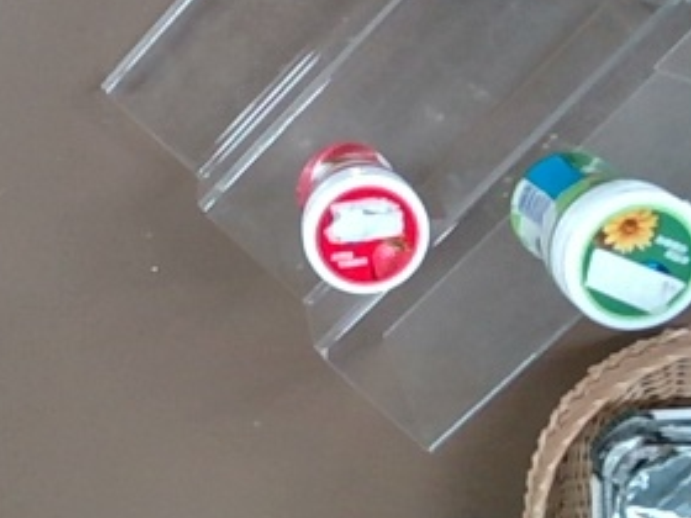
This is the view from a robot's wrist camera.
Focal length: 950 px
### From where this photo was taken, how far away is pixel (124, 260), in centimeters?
about 59 cm

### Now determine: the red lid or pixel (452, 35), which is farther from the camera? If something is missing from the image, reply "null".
pixel (452, 35)

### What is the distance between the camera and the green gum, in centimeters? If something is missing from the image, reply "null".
about 36 cm

